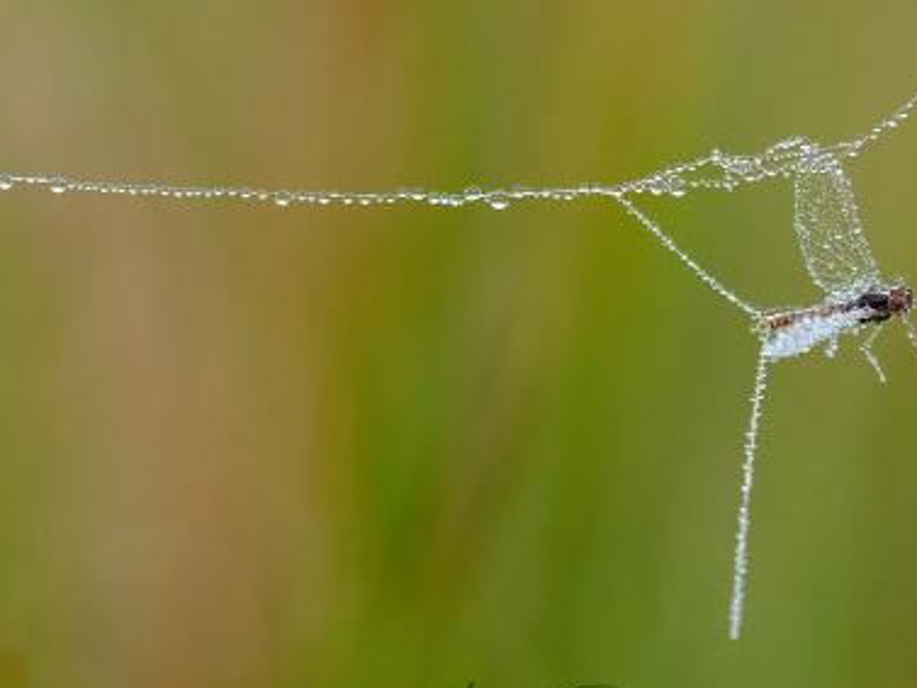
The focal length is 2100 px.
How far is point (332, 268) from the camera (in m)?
0.07
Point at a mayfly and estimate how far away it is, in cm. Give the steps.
Pixel: (835, 314)
Edges: (733, 635), (840, 164)
Apparent span = sqrt((840 - 733)^2 + (635 - 164)^2) = 483 px
Actual span: about 1.7 cm
Distance = focal length * actual span / apparent span = 2100 * 1.7 / 483 = 7.4 cm
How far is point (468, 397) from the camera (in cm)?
7.0
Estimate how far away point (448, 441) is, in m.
0.07
